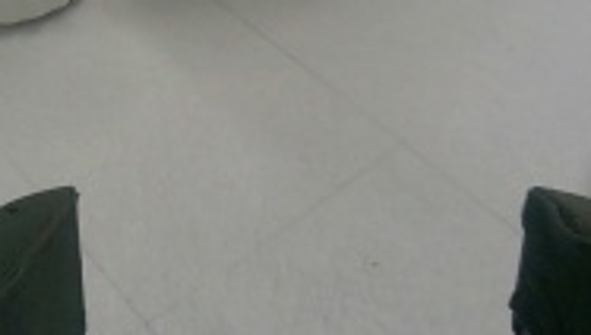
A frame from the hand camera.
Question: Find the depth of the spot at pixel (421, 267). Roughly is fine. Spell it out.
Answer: Seven inches.

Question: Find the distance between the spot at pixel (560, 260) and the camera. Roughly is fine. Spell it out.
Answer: Four inches.

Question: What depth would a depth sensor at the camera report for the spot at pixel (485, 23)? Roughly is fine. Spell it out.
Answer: Ten inches.

